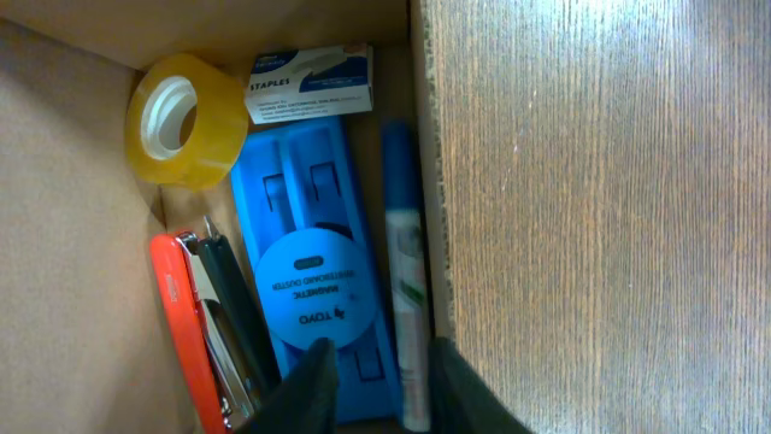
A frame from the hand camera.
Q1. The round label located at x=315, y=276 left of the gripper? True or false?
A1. True.

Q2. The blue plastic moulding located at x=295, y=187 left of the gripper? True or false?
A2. True.

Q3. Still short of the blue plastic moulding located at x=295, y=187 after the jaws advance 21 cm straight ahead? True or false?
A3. False.

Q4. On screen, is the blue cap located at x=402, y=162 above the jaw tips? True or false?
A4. True.

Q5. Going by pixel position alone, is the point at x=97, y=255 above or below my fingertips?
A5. Above.

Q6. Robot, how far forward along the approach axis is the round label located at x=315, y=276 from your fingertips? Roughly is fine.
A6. 7 cm.

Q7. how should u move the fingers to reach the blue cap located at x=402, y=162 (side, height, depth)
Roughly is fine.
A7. Right: 1 cm; up: 2 cm; forward: 8 cm.

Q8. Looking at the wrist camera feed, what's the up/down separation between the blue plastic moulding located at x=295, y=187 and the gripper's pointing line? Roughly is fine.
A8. Up: 1 cm.

